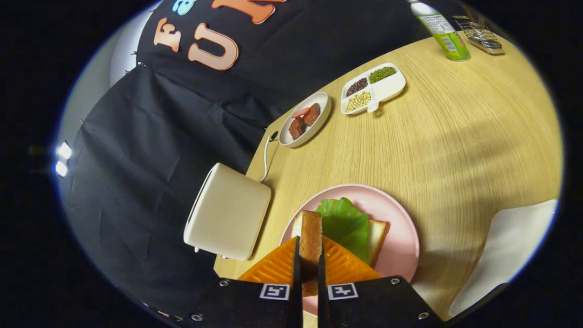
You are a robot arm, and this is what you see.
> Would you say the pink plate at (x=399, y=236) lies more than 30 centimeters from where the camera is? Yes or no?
no
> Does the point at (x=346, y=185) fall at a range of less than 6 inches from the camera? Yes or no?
no
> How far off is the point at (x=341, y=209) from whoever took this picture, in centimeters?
19.3 centimeters
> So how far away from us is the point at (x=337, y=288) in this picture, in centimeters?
6.1 centimeters
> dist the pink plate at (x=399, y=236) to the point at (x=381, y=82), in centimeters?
32.0 centimeters
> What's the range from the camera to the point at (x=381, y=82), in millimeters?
284 millimeters
